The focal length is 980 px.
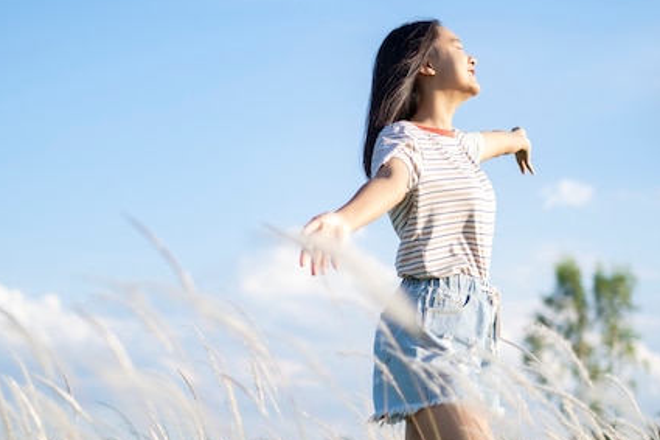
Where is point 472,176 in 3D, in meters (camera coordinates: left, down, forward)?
(-0.44, -0.13, 3.03)

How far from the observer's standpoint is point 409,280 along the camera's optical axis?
287 centimetres

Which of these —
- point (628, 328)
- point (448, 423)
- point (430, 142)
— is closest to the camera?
point (448, 423)

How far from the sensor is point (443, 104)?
129 inches

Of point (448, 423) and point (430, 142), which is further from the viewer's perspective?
point (430, 142)

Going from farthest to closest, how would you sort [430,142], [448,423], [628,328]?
[628,328] > [430,142] > [448,423]

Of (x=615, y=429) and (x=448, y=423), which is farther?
(x=615, y=429)

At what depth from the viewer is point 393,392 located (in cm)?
274

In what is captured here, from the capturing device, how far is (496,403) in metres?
2.82

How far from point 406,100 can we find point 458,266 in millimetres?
704

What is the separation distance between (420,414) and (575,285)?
23308 millimetres

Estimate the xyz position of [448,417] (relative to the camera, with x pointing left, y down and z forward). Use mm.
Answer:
(-310, 518, 2583)

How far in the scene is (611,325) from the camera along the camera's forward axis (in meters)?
25.4

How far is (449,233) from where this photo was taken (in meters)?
2.89

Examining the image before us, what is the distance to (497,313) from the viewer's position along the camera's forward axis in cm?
295

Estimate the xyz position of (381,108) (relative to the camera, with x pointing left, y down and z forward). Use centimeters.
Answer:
(-17, -38, 327)

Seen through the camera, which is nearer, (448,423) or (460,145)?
(448,423)

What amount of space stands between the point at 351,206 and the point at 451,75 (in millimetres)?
937

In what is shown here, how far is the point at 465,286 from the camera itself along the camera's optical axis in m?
2.83

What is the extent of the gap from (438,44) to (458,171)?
539mm

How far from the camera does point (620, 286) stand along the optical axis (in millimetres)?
25657

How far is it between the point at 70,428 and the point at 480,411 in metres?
1.09

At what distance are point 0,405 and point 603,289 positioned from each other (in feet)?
81.2
